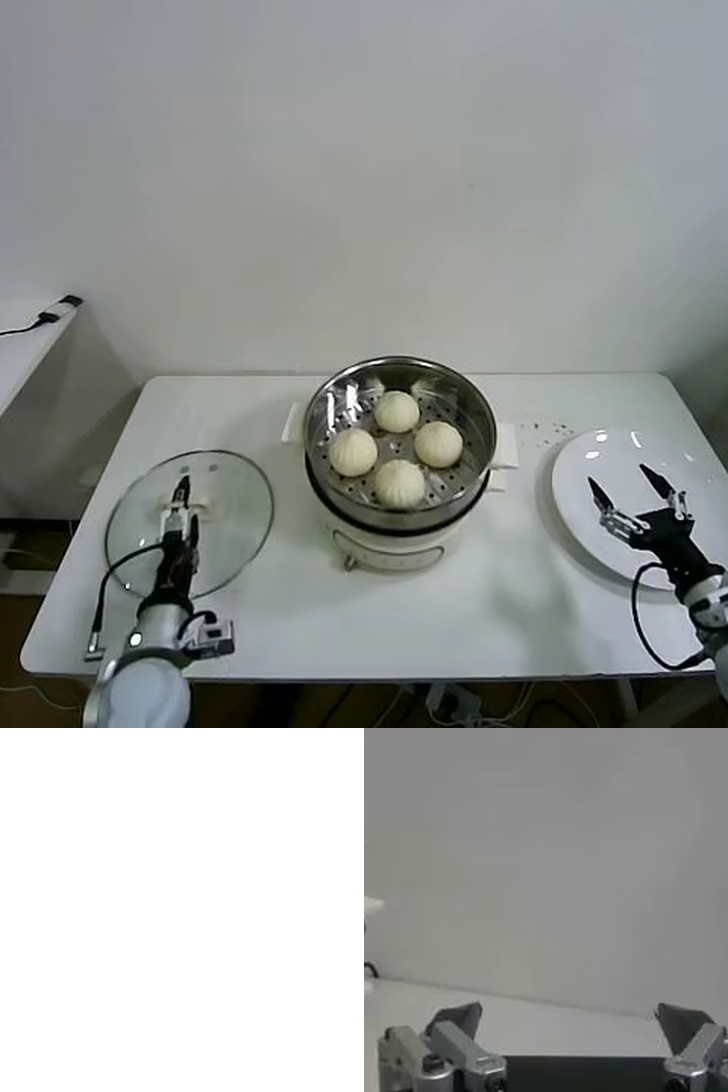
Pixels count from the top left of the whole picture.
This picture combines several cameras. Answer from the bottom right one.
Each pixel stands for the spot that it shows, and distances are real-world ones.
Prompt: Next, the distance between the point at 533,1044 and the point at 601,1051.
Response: 75 mm

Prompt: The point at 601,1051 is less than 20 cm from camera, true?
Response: nope

